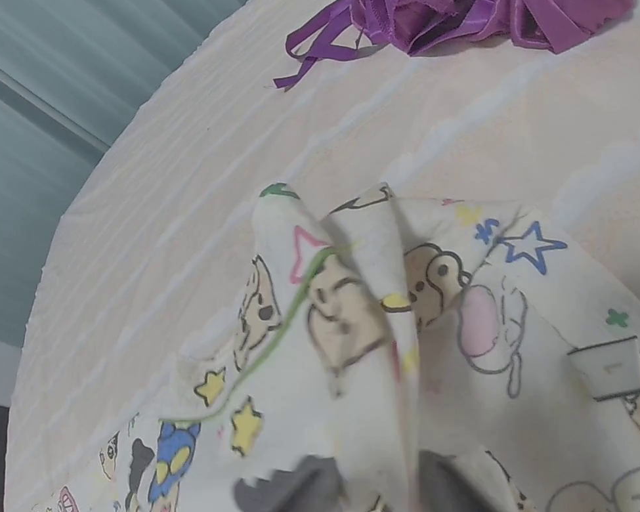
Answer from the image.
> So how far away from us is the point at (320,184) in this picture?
21.3 centimetres
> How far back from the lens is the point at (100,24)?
103.6 centimetres
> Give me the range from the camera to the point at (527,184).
12.9 centimetres
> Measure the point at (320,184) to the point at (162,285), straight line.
17.6 centimetres
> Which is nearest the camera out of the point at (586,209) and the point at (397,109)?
the point at (586,209)
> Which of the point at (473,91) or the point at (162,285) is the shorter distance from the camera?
the point at (473,91)
